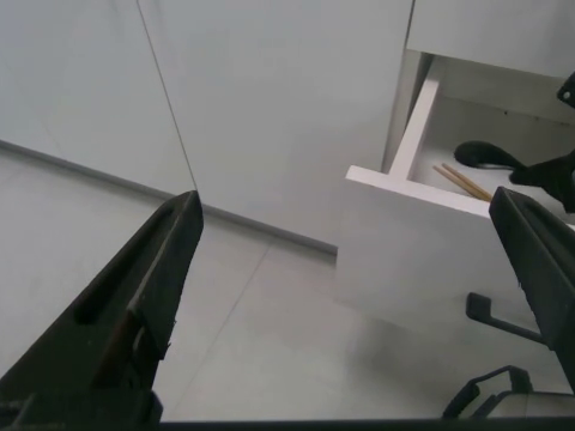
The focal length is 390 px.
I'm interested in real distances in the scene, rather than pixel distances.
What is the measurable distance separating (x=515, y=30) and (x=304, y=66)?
0.265 metres

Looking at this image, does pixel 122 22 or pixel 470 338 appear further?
pixel 122 22

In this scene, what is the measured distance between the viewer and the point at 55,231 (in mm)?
1010

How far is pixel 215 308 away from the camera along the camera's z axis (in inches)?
33.69

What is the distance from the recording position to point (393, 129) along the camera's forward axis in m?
0.566

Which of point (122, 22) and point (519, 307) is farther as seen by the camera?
point (122, 22)

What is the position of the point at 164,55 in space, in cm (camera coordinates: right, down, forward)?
(-19.5, -25.4, 64.0)

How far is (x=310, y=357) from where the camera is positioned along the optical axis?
77.4cm

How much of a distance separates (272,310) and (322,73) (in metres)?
0.504

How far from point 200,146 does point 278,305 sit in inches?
14.41

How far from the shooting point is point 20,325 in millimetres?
857

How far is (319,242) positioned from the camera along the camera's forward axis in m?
0.914

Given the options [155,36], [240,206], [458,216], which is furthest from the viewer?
[240,206]

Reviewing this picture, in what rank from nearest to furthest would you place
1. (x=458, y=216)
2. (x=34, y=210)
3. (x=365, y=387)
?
(x=458, y=216)
(x=365, y=387)
(x=34, y=210)

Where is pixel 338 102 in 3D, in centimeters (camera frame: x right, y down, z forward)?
(7.3, -16.5, 56.9)

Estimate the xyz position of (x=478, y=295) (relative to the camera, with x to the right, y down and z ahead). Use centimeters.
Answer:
(18.1, 7.6, 36.0)

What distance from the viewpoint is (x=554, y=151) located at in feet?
1.960

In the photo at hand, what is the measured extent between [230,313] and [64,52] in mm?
582

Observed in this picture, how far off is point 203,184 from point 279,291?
28.3 centimetres

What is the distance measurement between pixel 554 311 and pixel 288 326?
2.495 feet

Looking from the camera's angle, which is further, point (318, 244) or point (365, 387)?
point (318, 244)

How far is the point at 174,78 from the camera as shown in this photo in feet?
2.193

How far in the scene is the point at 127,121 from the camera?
0.804 meters
